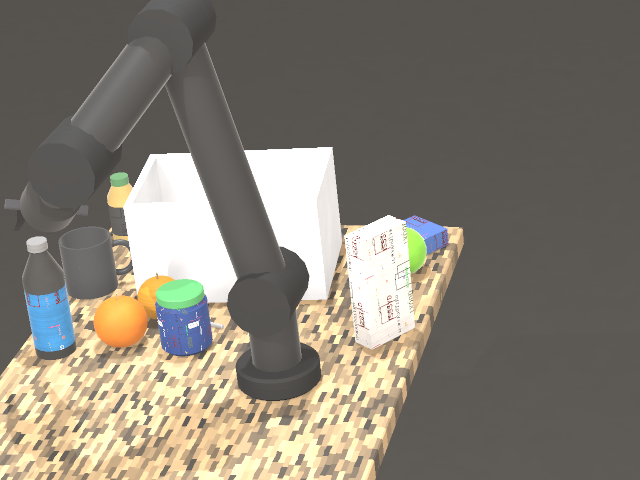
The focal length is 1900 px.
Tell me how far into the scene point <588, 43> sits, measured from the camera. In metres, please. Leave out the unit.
6.46
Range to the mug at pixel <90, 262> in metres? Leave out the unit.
3.00
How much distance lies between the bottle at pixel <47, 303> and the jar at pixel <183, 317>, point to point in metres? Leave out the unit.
0.21
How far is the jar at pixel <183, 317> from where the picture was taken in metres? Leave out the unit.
2.79
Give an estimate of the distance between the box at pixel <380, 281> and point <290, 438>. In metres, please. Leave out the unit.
0.30
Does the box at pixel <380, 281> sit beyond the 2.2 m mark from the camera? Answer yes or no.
Yes
